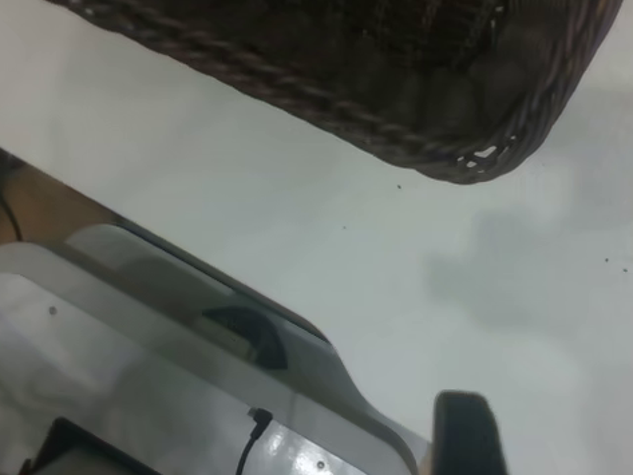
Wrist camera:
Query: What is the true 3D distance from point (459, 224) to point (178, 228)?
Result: 14.7 cm
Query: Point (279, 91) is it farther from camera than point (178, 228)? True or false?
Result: false
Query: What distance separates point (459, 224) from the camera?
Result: 40.5 cm
